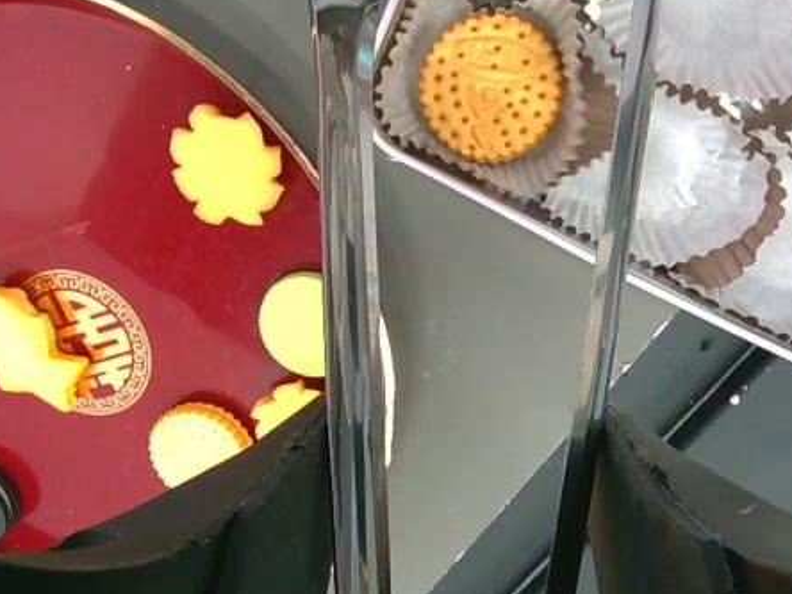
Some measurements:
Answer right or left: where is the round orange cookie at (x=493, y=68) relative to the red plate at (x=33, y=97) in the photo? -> right
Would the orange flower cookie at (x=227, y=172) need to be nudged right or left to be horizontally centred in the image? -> right
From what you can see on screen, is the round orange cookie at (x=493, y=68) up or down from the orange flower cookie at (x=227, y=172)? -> up
